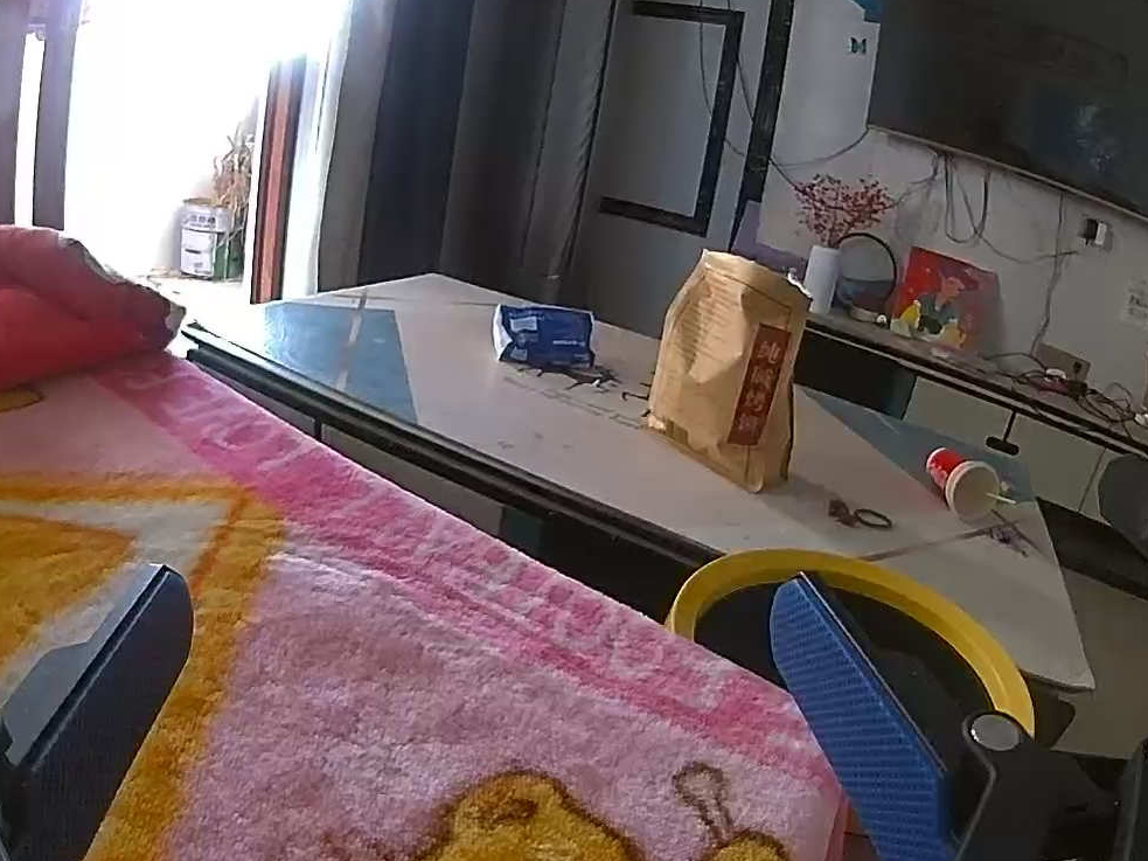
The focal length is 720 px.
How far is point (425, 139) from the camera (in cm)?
204.4
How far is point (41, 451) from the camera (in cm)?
38.7
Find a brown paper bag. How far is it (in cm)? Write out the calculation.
Position in the image: (737, 316)
Edges: (713, 465), (747, 261)
Size in pixels = sqrt((747 - 713)^2 + (465 - 261)^2) = 207 px
True size: about 24.6 cm
Depth = focal length * true size / size in pixels = 720 * 24.6 / 207 = 85.6 cm
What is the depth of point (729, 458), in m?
0.82
